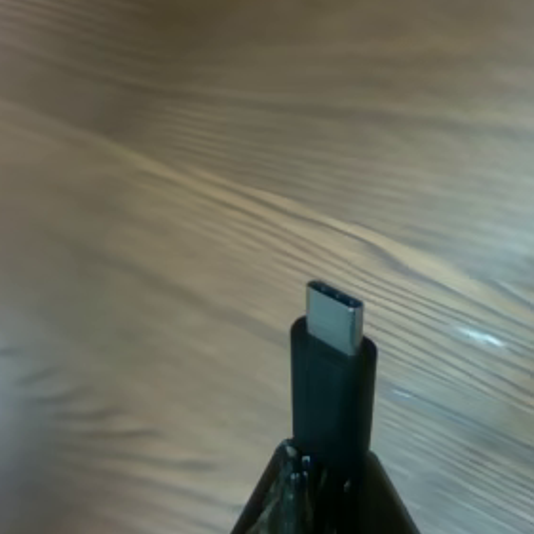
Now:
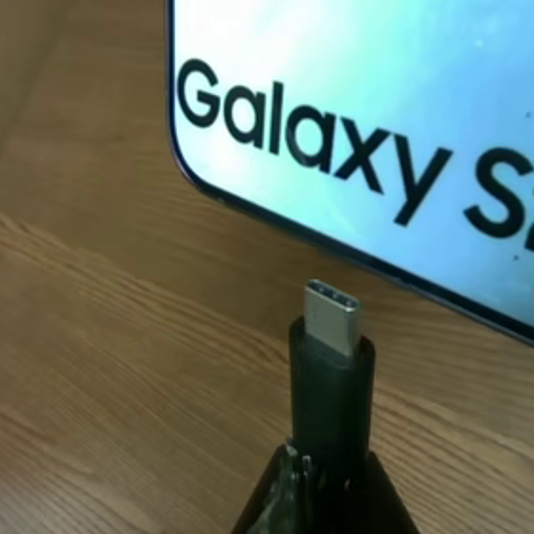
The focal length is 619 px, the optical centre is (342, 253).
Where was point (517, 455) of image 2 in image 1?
[359, 239]
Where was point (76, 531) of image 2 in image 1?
out of view
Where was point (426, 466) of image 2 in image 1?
[271, 257]
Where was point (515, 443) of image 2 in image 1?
[357, 228]
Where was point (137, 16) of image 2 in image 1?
out of view
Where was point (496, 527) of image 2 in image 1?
hidden
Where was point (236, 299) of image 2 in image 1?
[67, 98]
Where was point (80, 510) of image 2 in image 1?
out of view
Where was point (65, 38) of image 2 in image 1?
out of view
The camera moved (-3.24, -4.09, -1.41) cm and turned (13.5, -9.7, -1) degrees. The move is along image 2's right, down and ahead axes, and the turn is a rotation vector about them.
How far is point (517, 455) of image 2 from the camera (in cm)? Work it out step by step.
Same point in image 1: (359, 239)
Lens distortion: small
Without the rotation = (359, 239) rotated by (-13.5, 9.7, 1) degrees = (466, 390)
Disparity in y = 390 - 455 = -65 px
Pixels from centre = 390 - 253 = 137 px
Depth = (focal length × move down - pixels from centre × move ahead) / disparity = (619 × (-4.09) - 137 × (-1.41)) / (-65) = (-2531.71 - (-193.17)) / (-65) = -2338.54 / (-65) = 36.0 cm
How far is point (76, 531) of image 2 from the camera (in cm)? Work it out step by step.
Same point in image 1: out of view, so can't triangulate
Depth by eye ≈ 50.0 cm
